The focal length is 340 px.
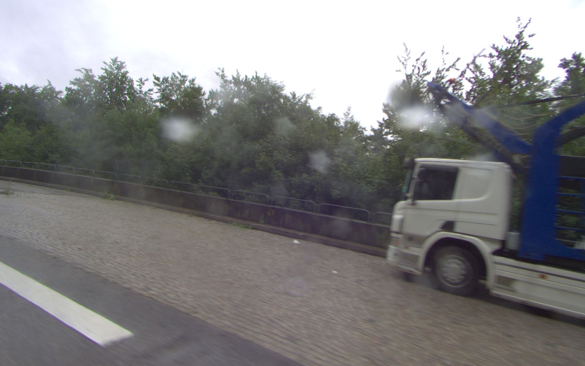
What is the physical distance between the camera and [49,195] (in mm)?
14889

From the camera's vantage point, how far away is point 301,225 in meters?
12.5

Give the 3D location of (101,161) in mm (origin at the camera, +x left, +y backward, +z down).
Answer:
(15556, -28203, -1665)

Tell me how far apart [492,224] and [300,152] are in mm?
13017

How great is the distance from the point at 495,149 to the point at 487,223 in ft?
9.93

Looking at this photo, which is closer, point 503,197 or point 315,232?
point 503,197

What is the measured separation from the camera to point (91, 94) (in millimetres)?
38603

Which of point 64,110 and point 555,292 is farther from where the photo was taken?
point 64,110

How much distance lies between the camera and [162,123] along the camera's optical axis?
963 inches

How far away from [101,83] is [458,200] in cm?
4237

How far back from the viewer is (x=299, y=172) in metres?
18.6

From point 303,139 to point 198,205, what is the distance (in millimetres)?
6667

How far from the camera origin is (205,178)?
19814 mm

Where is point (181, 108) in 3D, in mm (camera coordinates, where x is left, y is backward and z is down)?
(10397, -32302, -6638)

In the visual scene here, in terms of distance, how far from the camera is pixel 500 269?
6.12 m

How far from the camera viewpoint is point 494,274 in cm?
616

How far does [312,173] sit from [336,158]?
402 cm

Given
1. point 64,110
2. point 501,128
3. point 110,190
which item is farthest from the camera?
point 64,110

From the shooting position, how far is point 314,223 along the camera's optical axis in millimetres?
12217

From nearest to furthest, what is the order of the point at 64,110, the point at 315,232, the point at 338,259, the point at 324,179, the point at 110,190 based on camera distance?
the point at 338,259
the point at 315,232
the point at 324,179
the point at 110,190
the point at 64,110

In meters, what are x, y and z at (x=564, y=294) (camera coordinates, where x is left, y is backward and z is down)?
(-4.60, -5.56, 1.81)

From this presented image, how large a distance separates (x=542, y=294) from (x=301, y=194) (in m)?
11.5

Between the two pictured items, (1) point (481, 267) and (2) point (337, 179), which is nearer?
(1) point (481, 267)
